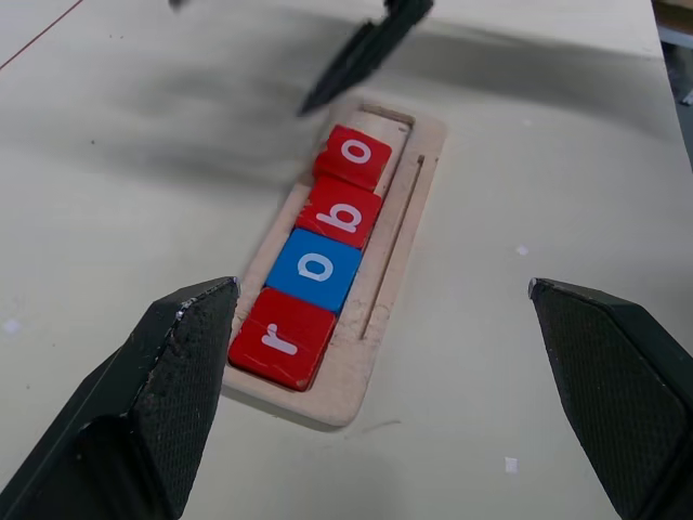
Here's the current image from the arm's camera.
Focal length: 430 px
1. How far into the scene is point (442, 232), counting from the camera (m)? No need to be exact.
0.19 meters
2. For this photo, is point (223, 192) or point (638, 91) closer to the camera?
point (223, 192)
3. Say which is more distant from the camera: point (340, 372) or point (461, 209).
point (461, 209)
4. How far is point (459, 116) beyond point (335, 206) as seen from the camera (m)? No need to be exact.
0.05 meters
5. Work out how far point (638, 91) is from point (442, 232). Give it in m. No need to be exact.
0.18 meters
